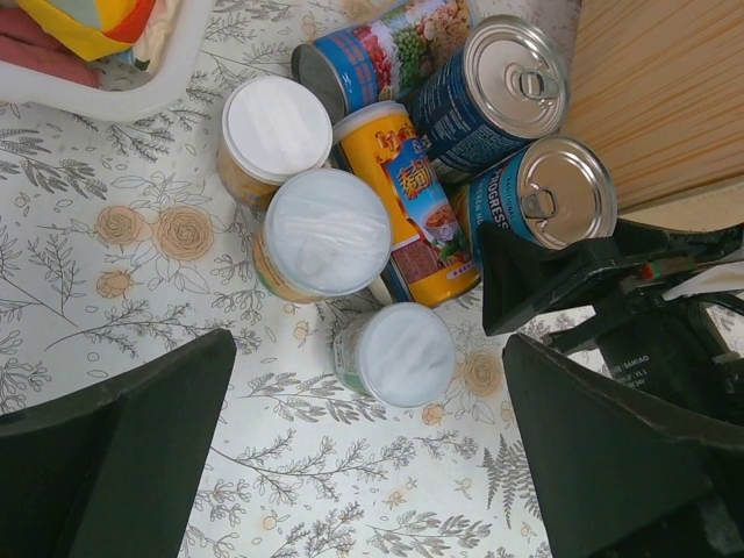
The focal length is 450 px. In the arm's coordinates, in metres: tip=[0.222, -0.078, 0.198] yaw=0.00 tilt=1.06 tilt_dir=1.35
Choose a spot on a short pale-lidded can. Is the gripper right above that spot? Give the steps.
Short pale-lidded can: pixel (401, 352)
Going straight down, the gripper lands at: (272, 344)
Offset right in the picture ≈ 0.070 m
Offset up in the picture ≈ -0.005 m
Picture right, in the arm's axes = (cos(yaw), sin(yaw)) = (cos(0.00), sin(0.00)) = (1.000, 0.000)
Picture up, in the arm's axes = (-sin(yaw), cos(yaw)) = (0.000, 1.000)
Move = offset right · picture right + offset up · picture up = 0.070 · (1.000, 0.000) + (-0.005) · (0.000, 1.000) = (0.070, -0.005) m
Goal = tip + move = (0.222, -0.078) + (0.070, -0.005) = (0.292, -0.083) m
Distance to move = √(0.070² + (-0.005)²) = 0.070 m
Lined up (within 0.02 m)? 0.070 ≥ 0.02, so no
